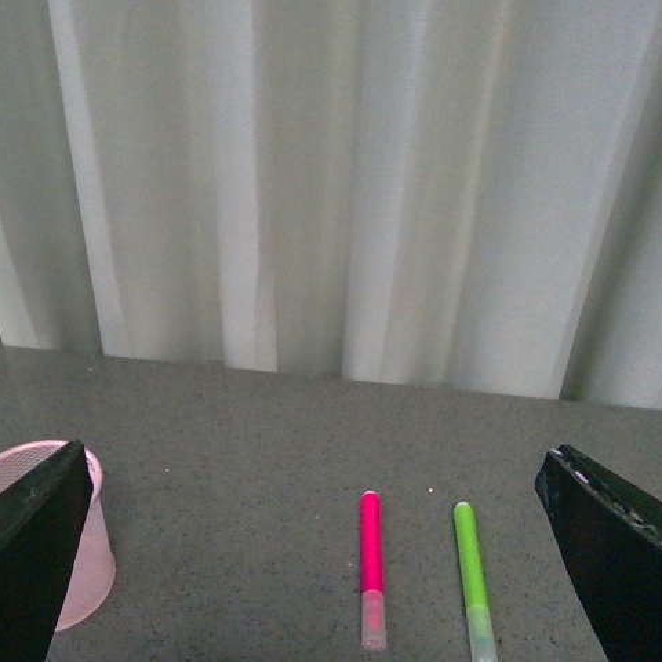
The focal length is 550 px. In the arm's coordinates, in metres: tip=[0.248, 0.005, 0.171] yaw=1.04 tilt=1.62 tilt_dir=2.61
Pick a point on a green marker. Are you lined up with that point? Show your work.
Green marker: pixel (483, 617)
Spot straight below the gripper: below the picture
Offset right in the picture ≈ 0.133 m
Offset up in the picture ≈ 0.162 m
Picture right, in the arm's axes = (cos(yaw), sin(yaw)) = (cos(1.04), sin(1.04)) = (0.506, 0.862)
Picture up, in the arm's axes = (-sin(yaw), cos(yaw)) = (-0.862, 0.506)
Move = offset right · picture right + offset up · picture up = 0.133 · (0.506, 0.862) + 0.162 · (-0.862, 0.506) = (-0.072, 0.197) m
Goal = tip + move = (0.248, 0.005) + (-0.072, 0.197) = (0.176, 0.202) m
Length of the move = √((-0.072)² + 0.197²) = 0.210 m
Lined up (within 0.02 m)? 0.210 ≥ 0.02, so no
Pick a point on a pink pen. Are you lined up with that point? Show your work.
Pink pen: pixel (368, 509)
Spot straight below the gripper: below the picture
Offset right in the picture ≈ 0.072 m
Offset up in the picture ≈ 0.260 m
Picture right, in the arm's axes = (cos(yaw), sin(yaw)) = (cos(1.04), sin(1.04)) = (0.506, 0.862)
Picture up, in the arm's axes = (-sin(yaw), cos(yaw)) = (-0.862, 0.506)
Move = offset right · picture right + offset up · picture up = 0.072 · (0.506, 0.862) + 0.260 · (-0.862, 0.506) = (-0.188, 0.194) m
Goal = tip + move = (0.248, 0.005) + (-0.188, 0.194) = (0.060, 0.199) m
Length of the move = √((-0.188)² + 0.194²) = 0.270 m
Lined up (within 0.02 m)? 0.270 ≥ 0.02, so no
